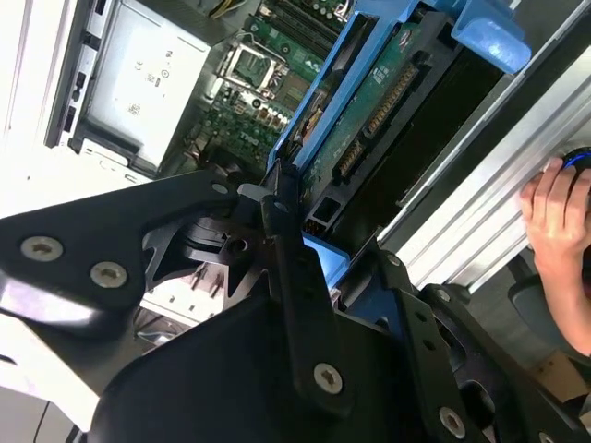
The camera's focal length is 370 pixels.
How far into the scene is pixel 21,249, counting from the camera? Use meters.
0.063m
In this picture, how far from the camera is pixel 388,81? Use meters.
0.115m
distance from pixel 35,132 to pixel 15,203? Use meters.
0.141m
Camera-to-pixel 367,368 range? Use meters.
0.078m
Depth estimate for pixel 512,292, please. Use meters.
0.714m
